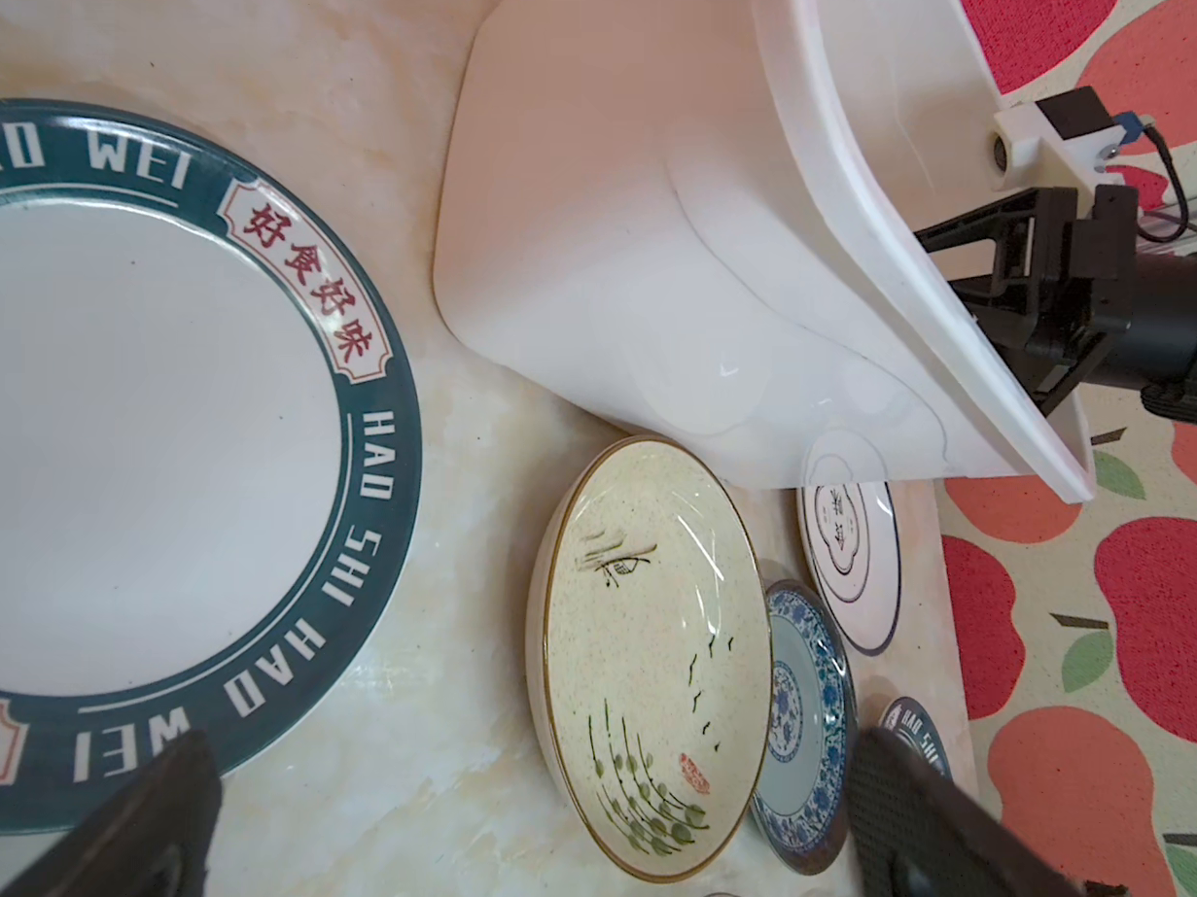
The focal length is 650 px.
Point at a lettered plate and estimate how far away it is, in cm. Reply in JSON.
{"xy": [21, 415], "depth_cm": 17.4}
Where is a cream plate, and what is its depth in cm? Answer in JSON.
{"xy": [651, 630], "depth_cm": 32.9}
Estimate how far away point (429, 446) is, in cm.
26.8
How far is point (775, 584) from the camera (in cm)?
41.1
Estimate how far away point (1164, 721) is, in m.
0.60
